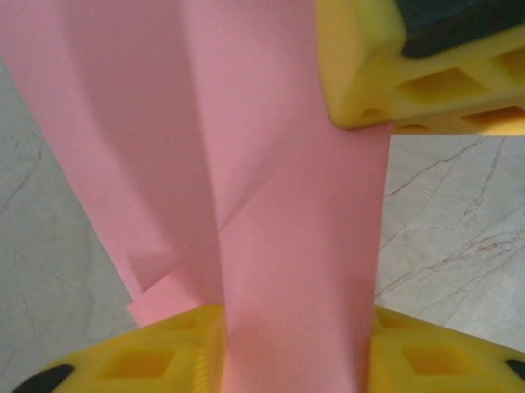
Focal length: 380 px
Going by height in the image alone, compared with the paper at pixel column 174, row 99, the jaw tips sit lower.
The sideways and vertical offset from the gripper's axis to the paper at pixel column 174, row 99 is 3.3 cm to the left and 4.6 cm up.
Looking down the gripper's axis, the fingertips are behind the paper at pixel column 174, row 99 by 4.2 cm.
